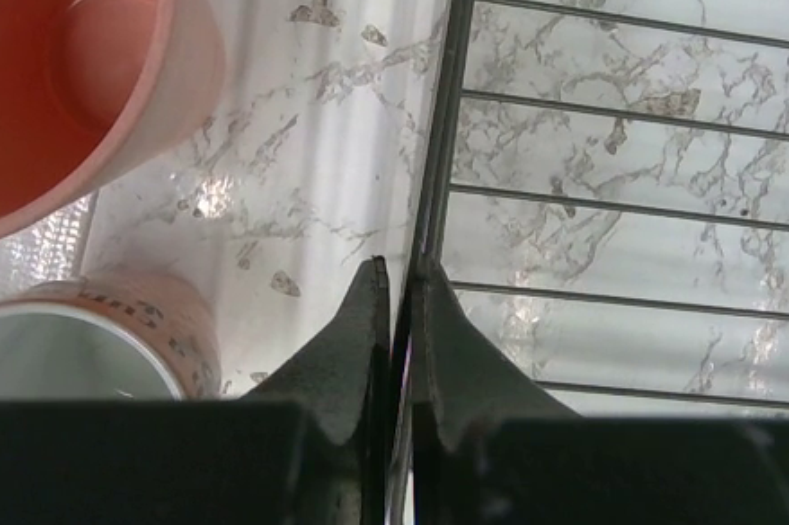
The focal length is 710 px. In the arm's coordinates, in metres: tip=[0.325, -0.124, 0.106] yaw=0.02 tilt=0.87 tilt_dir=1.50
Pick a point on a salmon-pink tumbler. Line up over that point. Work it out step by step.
Salmon-pink tumbler: at (24, 42)
Where the gripper would land: (377, 239)
Offset right in the image ≈ -0.109 m
Offset up in the image ≈ 0.064 m
Image right, in the arm's axes = (cos(yaw), sin(yaw)) = (cos(0.02), sin(0.02)) = (1.000, 0.020)
Image up, in the arm's axes = (-sin(yaw), cos(yaw)) = (-0.020, 1.000)
Move = offset right × image right + offset up × image up = -0.109 × (1.000, 0.020) + 0.064 × (-0.020, 1.000) = (-0.110, 0.062) m
New position = tip + move = (0.325, -0.124) + (-0.110, 0.062) = (0.215, -0.062) m
Length of the move = √((-0.110)² + 0.062²) = 0.126 m
Already lined up (within 0.02 m)? 0.126 ≥ 0.02, so no
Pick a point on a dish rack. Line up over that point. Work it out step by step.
Dish rack: at (698, 204)
Where the gripper would land: (377, 239)
Offset right in the image ≈ 0.116 m
Offset up in the image ≈ 0.011 m
Image right, in the arm's axes = (cos(yaw), sin(yaw)) = (cos(0.02), sin(0.02)) = (1.000, 0.020)
Image up, in the arm's axes = (-sin(yaw), cos(yaw)) = (-0.020, 1.000)
Move = offset right × image right + offset up × image up = 0.116 × (1.000, 0.020) + 0.011 × (-0.020, 1.000) = (0.116, 0.013) m
New position = tip + move = (0.325, -0.124) + (0.116, 0.013) = (0.441, -0.111) m
Length of the move = √(0.116² + 0.013²) = 0.117 m
Already lined up (within 0.02 m)? 0.117 ≥ 0.02, so no
